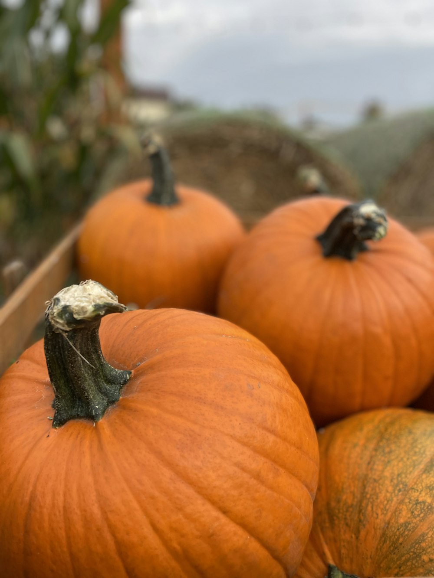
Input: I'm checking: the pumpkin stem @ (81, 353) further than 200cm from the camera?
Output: No.
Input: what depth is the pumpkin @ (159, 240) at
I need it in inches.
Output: About 41.6in.
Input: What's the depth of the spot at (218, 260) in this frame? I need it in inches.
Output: About 43.0in.
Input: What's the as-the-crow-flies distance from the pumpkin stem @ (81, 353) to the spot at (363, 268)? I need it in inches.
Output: About 14.4in.
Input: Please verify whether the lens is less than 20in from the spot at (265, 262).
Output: No.
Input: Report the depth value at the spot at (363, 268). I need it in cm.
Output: About 88.0cm.
